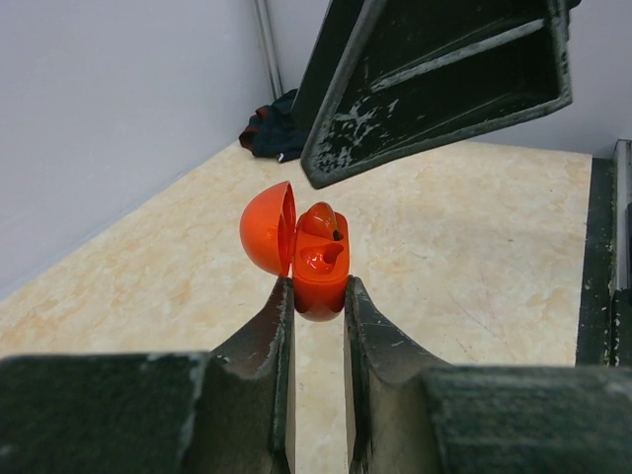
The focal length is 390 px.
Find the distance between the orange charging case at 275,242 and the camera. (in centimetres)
12.5

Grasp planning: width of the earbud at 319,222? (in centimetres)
1.3

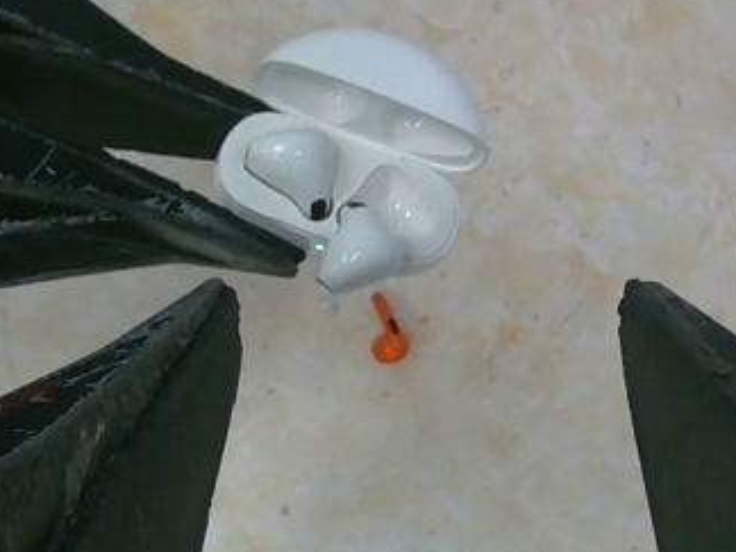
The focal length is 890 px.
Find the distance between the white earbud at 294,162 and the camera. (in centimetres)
16.3

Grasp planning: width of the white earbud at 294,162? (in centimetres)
1.6

